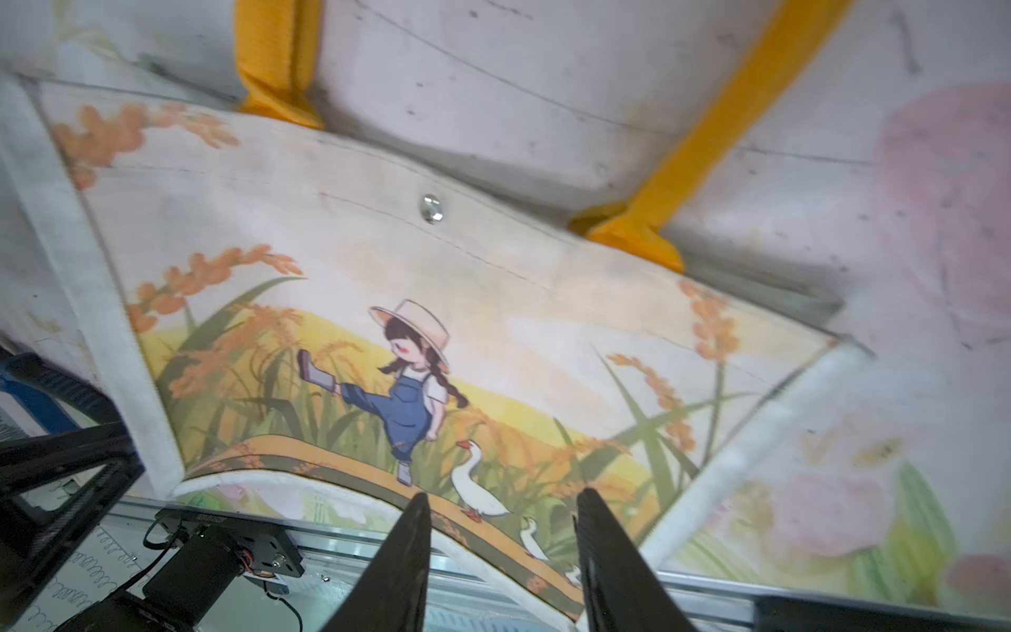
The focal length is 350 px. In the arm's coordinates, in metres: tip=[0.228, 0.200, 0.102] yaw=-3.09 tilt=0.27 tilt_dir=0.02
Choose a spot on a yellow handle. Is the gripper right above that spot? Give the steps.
Yellow handle: at (275, 25)
Where the gripper would land: (550, 345)
Error right in the image: about -0.106 m
Error up in the image: about 0.118 m
Image right, in the arm's axes = (cos(yaw), sin(yaw)) = (cos(-3.09), sin(-3.09)) = (-0.999, -0.052)
Image up, in the arm's axes = (-sin(yaw), cos(yaw)) = (0.052, -0.999)
Move = error right * image right + error up * image up = -0.106 * (-0.999, -0.052) + 0.118 * (0.052, -0.999) = (0.112, -0.112) m
New position = tip + move = (0.228, 0.200) + (0.112, -0.112) = (0.340, 0.088) m
Distance to move = sqrt(0.112^2 + (-0.112)^2) = 0.158 m
Lined up (within 0.02 m)? 0.158 >= 0.02, so no
